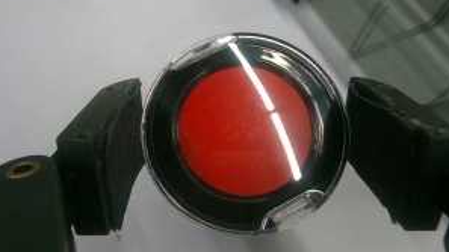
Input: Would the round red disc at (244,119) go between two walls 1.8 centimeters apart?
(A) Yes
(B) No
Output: B
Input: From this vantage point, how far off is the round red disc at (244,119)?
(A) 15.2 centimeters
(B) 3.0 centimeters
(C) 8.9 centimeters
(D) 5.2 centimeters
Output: C
